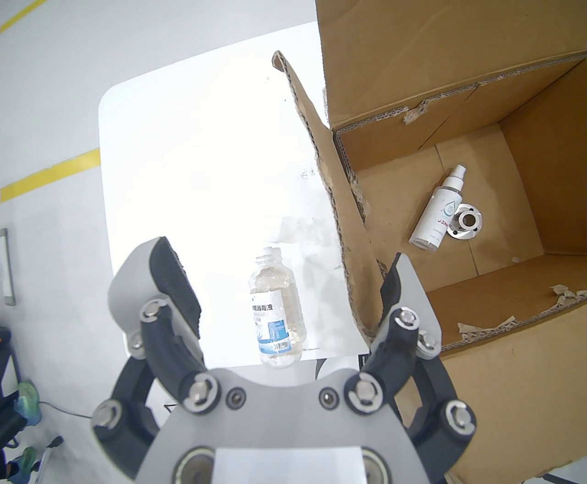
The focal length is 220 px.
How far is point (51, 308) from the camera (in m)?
1.149
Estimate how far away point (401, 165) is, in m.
0.352
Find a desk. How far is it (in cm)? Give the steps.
Pixel: (183, 159)
Edges: (200, 55), (248, 364)
Size in pixels = √((248 − 200)² + (364 − 55)²) = 313 px
Actual size ≈ 58.6 cm
Distance from the camera = focal length × actual size ÷ size in pixels = 220 × 58.6 ÷ 313 = 41.2 cm
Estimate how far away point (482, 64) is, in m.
0.178
